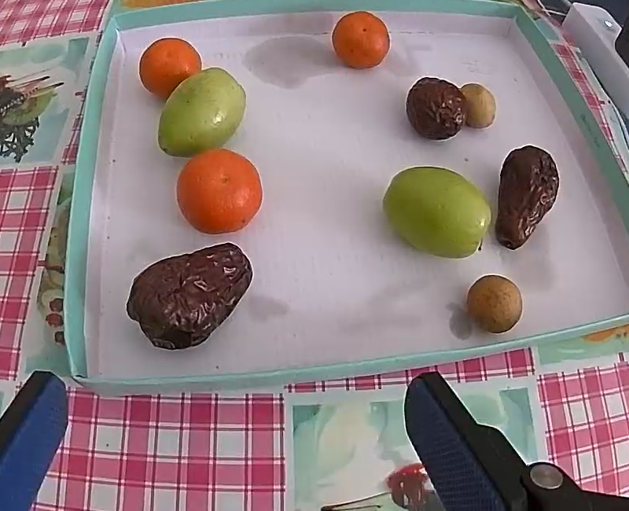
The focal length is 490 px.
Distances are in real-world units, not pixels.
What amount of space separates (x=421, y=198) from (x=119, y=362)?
0.150 meters

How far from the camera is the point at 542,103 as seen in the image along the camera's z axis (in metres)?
0.292

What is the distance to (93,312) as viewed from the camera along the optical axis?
19.7cm

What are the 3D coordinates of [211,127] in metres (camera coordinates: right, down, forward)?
(-0.049, -0.062, 0.223)

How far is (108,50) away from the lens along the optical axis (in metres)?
0.253

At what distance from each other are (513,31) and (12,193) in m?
0.354

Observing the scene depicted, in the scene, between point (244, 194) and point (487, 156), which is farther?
point (487, 156)

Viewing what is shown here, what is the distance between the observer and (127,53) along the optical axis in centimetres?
27.7

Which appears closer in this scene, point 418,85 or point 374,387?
point 374,387

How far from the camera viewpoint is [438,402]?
9.7 centimetres

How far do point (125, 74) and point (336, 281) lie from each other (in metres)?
0.185

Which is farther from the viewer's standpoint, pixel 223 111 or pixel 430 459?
pixel 223 111

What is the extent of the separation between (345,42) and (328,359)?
0.184 m

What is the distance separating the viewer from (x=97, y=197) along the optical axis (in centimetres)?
22.3

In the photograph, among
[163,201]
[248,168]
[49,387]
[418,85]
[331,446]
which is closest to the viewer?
[49,387]

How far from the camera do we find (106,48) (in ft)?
0.824

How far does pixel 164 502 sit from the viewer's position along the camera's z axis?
169mm

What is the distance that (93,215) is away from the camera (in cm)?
21.6

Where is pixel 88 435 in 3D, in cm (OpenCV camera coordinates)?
(-9.3, 7.8, 17.9)

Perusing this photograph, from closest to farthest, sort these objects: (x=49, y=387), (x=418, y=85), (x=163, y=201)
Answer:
1. (x=49, y=387)
2. (x=163, y=201)
3. (x=418, y=85)

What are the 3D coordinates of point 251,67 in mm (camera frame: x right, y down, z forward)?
(-36, -116, 279)

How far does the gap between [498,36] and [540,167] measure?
0.149m

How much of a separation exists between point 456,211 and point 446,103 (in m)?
0.070
